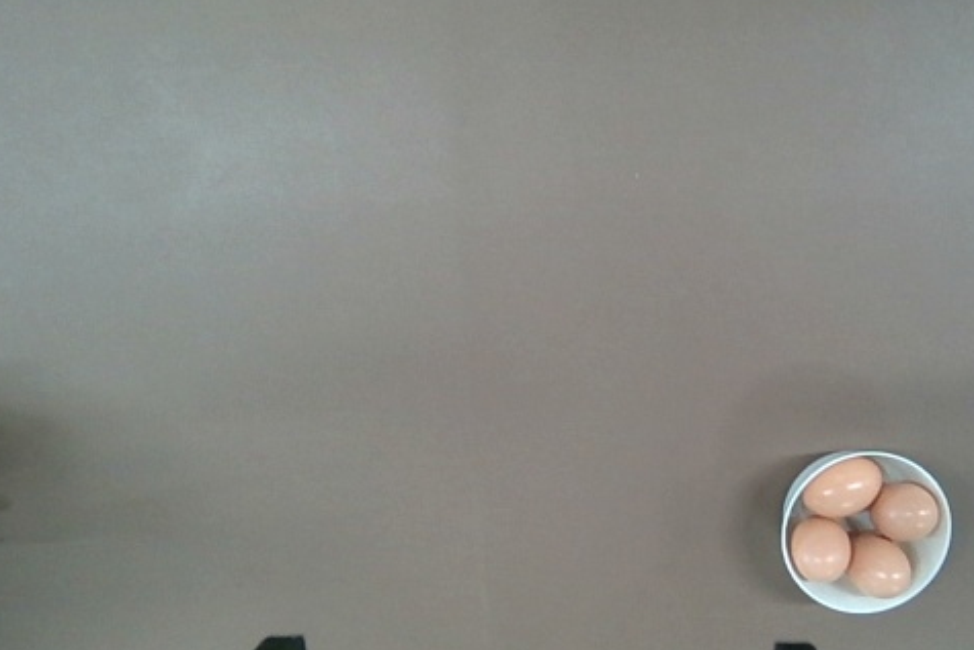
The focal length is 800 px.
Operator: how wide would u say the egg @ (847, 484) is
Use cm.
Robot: About 3.6 cm.
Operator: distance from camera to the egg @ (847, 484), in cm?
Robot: 55.0 cm.
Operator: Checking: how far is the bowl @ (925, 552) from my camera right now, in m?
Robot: About 0.572 m.
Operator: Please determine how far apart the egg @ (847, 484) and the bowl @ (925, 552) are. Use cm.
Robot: About 8.6 cm, straight-line.
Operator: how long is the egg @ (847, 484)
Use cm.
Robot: 5.8 cm end to end.
